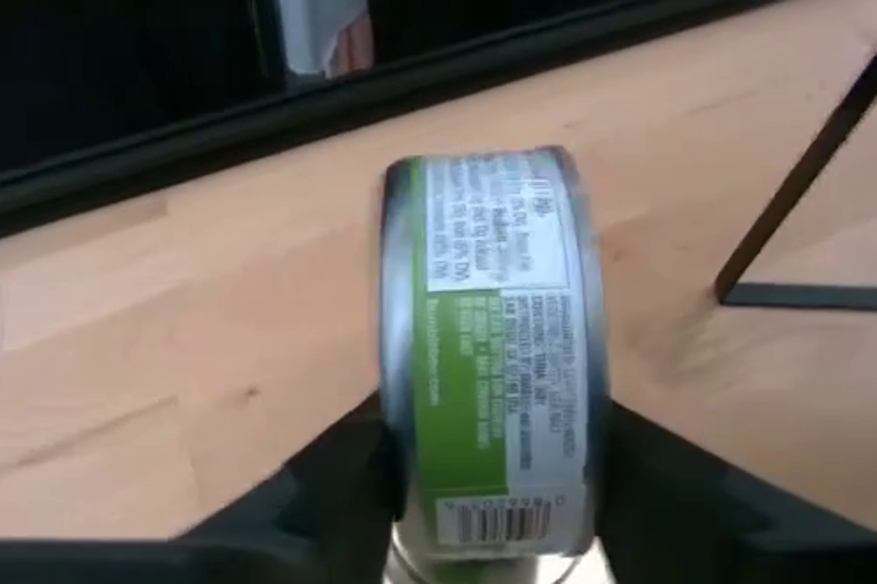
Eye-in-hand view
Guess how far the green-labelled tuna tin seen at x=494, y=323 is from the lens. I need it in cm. 8.4 cm
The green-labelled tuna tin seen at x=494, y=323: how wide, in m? 0.033 m
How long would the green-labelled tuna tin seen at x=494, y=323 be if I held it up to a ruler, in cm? 7.0 cm
